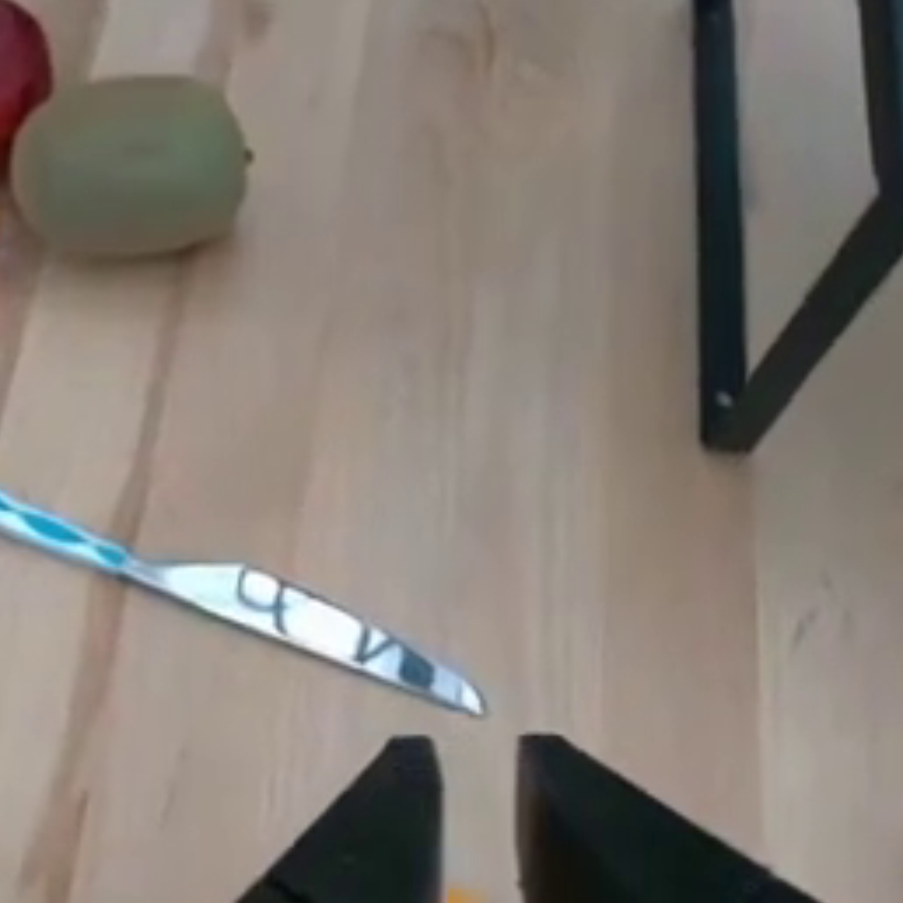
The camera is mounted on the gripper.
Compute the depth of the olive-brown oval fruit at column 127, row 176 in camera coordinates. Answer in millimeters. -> About 335mm
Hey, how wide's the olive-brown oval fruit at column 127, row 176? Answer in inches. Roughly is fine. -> About 2in
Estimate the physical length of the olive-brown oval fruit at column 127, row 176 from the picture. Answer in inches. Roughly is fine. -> About 3in
